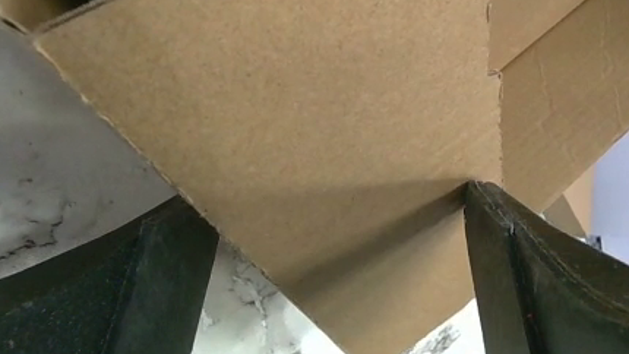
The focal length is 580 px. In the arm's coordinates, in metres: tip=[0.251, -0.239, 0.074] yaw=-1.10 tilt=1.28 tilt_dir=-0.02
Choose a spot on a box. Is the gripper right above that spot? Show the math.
Box: at (341, 5)
Going straight down, the gripper lands at: (340, 194)
Error right in the picture: about -0.056 m
Error up in the picture: about 0.027 m
Picture right, in the arm's axes = (cos(yaw), sin(yaw)) = (cos(-1.10), sin(-1.10)) = (0.454, -0.891)
Picture up, in the arm's axes = (-sin(yaw), cos(yaw)) = (0.891, 0.454)
Move = error right * picture right + error up * picture up = -0.056 * (0.454, -0.891) + 0.027 * (0.891, 0.454) = (-0.001, 0.062) m
New position = tip + move = (0.251, -0.239) + (-0.001, 0.062) = (0.250, -0.177) m
Length of the move = sqrt((-0.001)^2 + 0.062^2) = 0.062 m
Lined up (within 0.02 m)? 0.062 >= 0.02, so no
